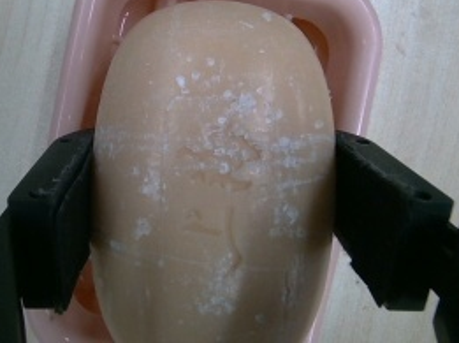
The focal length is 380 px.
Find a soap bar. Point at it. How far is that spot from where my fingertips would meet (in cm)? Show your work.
Where the fingertips would meet: at (208, 157), depth ≈ 11.4 cm
Soap bar: at (213, 146), depth ≈ 7.5 cm
Ahead = object depth - fingertip depth = 7.5 - 11.4 = -3.9 cm
Right of the fingertips ≈ -0.2 cm
Down from the fingertips ≈ -0.5 cm
Distance = √(ahead² + right² + down²) = √((-3.9)² + (-0.2)² + (-0.5)²) = 3.9 cm
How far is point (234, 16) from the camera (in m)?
0.08
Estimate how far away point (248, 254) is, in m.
0.07
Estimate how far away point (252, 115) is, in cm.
7.5
